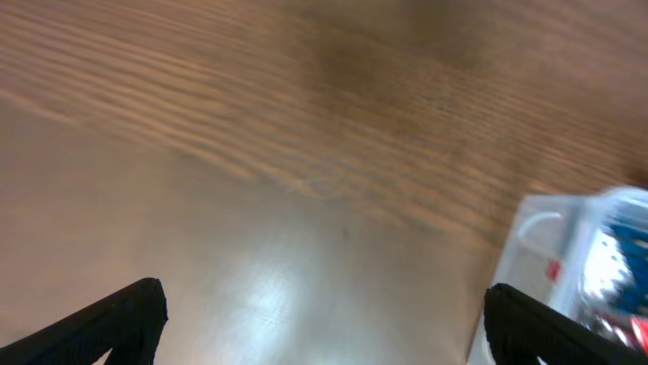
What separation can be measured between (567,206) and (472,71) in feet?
0.45

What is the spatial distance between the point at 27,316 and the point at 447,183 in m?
0.39

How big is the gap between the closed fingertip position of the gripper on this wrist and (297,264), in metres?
0.19

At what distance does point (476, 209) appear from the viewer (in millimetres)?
278

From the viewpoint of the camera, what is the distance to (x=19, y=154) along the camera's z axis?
0.953 ft

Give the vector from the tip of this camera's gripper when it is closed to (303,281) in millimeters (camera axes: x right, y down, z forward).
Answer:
(-19, 51, 190)

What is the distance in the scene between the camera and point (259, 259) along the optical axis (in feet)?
0.94

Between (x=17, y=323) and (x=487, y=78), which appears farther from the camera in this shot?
(x=17, y=323)

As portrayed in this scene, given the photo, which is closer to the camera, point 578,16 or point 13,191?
point 578,16

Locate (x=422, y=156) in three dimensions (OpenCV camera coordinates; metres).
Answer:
(0.081, -0.022, 0.278)

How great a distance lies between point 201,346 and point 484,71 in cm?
34.0

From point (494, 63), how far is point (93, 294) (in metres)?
0.40

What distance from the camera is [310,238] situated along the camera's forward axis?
0.28 meters

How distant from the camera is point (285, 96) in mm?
281

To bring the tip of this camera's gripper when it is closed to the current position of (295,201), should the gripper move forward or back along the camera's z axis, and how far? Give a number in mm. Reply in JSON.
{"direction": "forward", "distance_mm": 188}

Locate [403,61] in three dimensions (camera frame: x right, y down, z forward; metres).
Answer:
(0.065, -0.102, 0.276)

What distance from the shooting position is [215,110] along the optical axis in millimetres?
283

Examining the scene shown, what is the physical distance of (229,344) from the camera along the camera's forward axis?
0.29 metres

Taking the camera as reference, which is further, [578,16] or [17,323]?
[17,323]

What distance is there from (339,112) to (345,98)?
12 millimetres

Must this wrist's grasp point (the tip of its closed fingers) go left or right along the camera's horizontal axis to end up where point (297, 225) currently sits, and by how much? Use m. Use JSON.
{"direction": "left", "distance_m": 0.025}

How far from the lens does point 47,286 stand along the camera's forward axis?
0.961 feet

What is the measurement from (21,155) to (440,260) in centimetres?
38.1

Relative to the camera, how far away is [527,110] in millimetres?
273

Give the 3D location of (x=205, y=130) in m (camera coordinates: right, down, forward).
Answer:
(-0.105, -0.045, 0.284)
